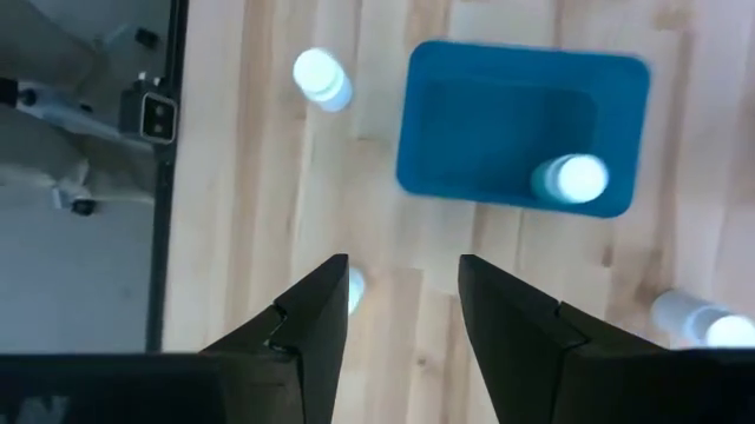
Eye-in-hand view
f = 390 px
Is the round white cap at (583, 172)'s pixel column index in the image lower than the bottle at (321, 78)'s?
Answer: No.
With the camera looking straight north, which compass direction, east or west, leads from the bottle at (321, 78) toward the round white cap at (583, 172)?
Answer: East.
